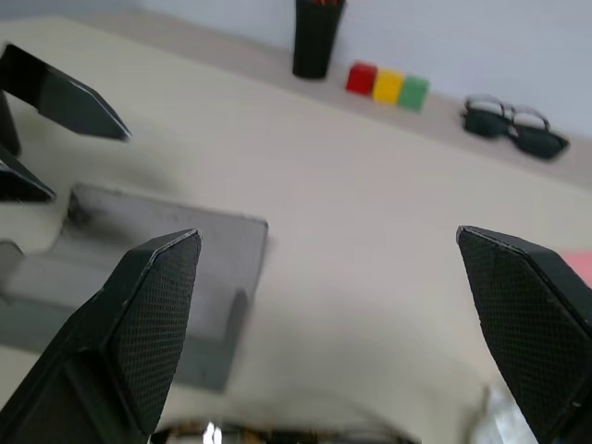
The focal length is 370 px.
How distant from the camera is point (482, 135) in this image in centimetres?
52.1

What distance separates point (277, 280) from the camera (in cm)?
25.4

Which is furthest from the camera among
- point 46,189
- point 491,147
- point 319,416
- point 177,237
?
point 491,147

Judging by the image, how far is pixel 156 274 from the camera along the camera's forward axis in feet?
0.239

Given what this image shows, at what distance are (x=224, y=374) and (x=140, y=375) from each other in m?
0.141

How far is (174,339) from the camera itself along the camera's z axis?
82 millimetres

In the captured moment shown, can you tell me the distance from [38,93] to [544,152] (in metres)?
0.567

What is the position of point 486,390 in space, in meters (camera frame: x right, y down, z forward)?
(0.115, 0.099, 0.211)

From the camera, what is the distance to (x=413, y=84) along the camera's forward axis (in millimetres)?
547

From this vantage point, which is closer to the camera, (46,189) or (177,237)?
(177,237)

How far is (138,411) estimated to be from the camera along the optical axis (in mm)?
64

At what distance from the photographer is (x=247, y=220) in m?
0.257

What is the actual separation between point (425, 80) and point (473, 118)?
0.096 metres

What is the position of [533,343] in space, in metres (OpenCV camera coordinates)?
(0.047, 0.023, 0.069)

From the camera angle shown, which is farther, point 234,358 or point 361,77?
point 361,77

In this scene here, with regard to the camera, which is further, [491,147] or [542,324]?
[491,147]

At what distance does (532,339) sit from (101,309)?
79 mm

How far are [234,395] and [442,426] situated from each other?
112 mm

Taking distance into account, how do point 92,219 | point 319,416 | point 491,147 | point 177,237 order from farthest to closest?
point 491,147
point 92,219
point 319,416
point 177,237

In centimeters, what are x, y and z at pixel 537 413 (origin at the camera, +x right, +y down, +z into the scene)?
(4.7, 3.6, 6.8)

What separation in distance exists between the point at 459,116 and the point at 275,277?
1.547 feet

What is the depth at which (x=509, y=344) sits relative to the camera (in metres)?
0.077

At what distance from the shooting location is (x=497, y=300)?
8.2cm
